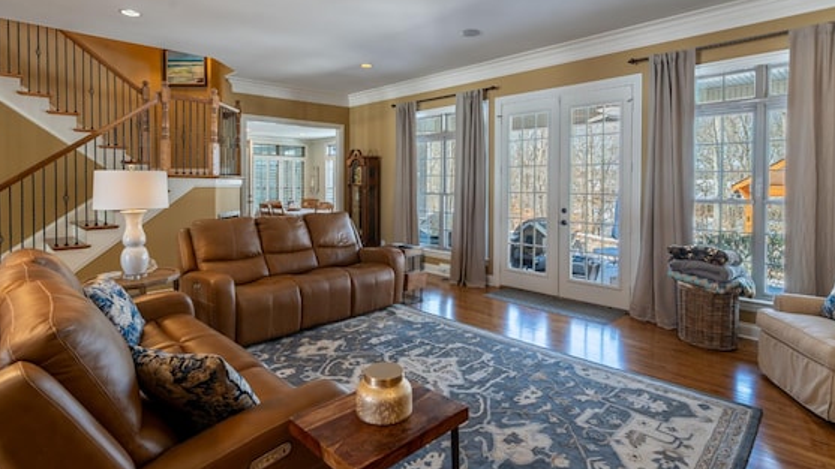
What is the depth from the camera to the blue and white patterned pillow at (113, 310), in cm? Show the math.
Edges: (90, 281), (141, 342)
Physical size parallel to the image plane ~ 37.0 cm
Size in pixels = sqrt((141 - 90)**2 + (342 - 281)**2) = 80 px
Focal length ~ 460 px
Distance from the camera = focal length * physical size / size in pixels = 460 * 37.0 / 80 = 212.8 cm
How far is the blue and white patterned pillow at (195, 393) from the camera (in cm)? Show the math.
Edges: (138, 385), (259, 399)
Physical size parallel to the image plane ~ 36.3 cm
Size in pixels = sqrt((259 - 138)**2 + (399 - 385)**2) = 122 px
Distance from the camera = focal length * physical size / size in pixels = 460 * 36.3 / 122 = 136.9 cm
